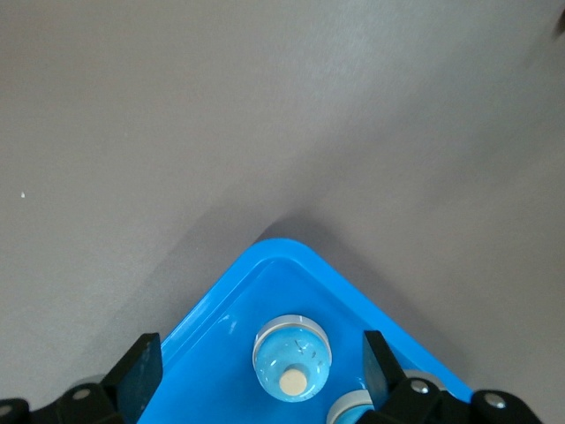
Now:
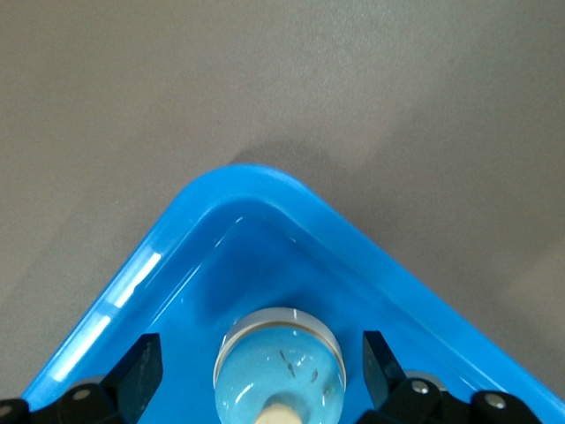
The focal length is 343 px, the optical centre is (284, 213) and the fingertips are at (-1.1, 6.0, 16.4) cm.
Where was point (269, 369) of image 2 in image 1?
[287, 351]
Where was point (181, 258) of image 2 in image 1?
[237, 288]
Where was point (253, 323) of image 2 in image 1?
[277, 324]
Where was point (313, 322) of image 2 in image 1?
[312, 324]
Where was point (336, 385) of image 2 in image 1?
[325, 360]
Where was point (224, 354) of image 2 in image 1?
[260, 342]
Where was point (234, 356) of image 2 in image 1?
[266, 343]
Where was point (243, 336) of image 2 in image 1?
[271, 331]
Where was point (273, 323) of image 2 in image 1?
[289, 324]
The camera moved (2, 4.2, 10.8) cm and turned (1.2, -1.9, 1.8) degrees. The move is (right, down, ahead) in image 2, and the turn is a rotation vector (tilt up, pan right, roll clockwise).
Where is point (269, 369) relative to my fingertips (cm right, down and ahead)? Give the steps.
Match in image 1: (287, 351)
Lens distortion: small
Without the rotation = (287, 351) rotated by (-1.2, 1.9, -1.8) degrees = (303, 359)
Parallax in x = 303 − 269 = 34 px
Pixels from centre = 303 − 284 = 19 px
Depth = (focal length × move right − pixels from centre × move ahead) ÷ parallax = (343 × 2 − 19 × 10.8) ÷ 34 = (686 − 205.2) ÷ 34 = 480.8 ÷ 34 = 14.1 cm
Right of the camera = (x − centre x) × depth ÷ focal length = (269 − 284) × 14.1 ÷ 343 = -0.6 cm
Down from the camera = (y − centre y) × depth ÷ focal length = (369 − 213) × 14.1 ÷ 343 = 6.4 cm
From the fingertips = (right, down, depth) − fingertips = (-0.6, 6.4, 14.1) − (-1.1, 6.0, 16.4) = (0.5, 0.4, -2.3) cm
Is that point where the fingertips would close? yes
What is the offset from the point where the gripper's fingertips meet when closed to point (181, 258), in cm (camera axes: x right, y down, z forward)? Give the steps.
Match in image 1: (237, 288)
Lens distortion: small
Without the rotation = (237, 288) rotated by (-1.2, 1.9, -1.8) degrees = (251, 297)
Parallax in x = 251 − 181 = 70 px
Pixels from centre = 251 − 284 = -33 px
Depth = (focal length × move right − pixels from centre × move ahead) ÷ parallax = (343 × 2 − (-33) × 10.8) ÷ 70 = (686 − (-356.4)) ÷ 70 = 1042.4 ÷ 70 = 14.9 cm
Right of the camera = (x − centre x) × depth ÷ focal length = (181 − 284) × 14.9 ÷ 343 = -4.5 cm
Down from the camera = (y − centre y) × depth ÷ focal length = (258 − 213) × 14.9 ÷ 343 = 2.0 cm
From the fingertips = (right, down, depth) − fingertips = (-4.5, 2.0, 14.9) − (-1.1, 6.0, 16.4) = (-3.4, -4.0, -1.5) cm
Is that point where the fingertips would close? no
